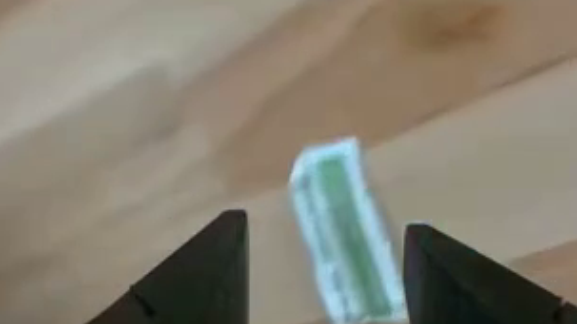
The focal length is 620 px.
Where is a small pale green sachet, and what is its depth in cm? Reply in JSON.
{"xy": [341, 235], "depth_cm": 16.7}
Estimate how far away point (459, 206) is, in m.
0.158
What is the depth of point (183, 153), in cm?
16.6
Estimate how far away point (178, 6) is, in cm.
14.8
